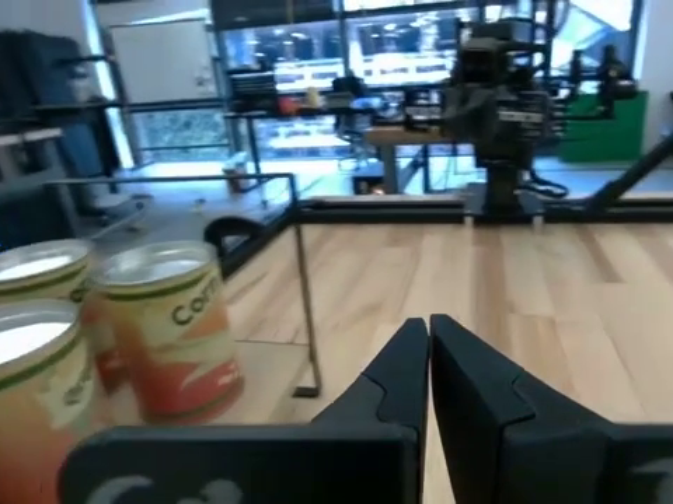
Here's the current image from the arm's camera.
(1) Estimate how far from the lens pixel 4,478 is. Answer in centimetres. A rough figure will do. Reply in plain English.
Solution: Pixel 4,478 sits 20 centimetres from the camera.
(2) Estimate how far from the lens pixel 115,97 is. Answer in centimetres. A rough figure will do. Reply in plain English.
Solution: Pixel 115,97 sits 439 centimetres from the camera.
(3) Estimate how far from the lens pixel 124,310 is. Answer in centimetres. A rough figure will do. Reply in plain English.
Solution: Pixel 124,310 sits 26 centimetres from the camera.
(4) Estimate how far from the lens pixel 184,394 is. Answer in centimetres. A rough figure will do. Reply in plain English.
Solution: Pixel 184,394 sits 28 centimetres from the camera.
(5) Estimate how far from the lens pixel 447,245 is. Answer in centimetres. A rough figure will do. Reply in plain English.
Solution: Pixel 447,245 sits 65 centimetres from the camera.
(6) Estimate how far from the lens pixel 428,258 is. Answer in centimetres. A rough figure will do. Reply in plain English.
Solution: Pixel 428,258 sits 62 centimetres from the camera.
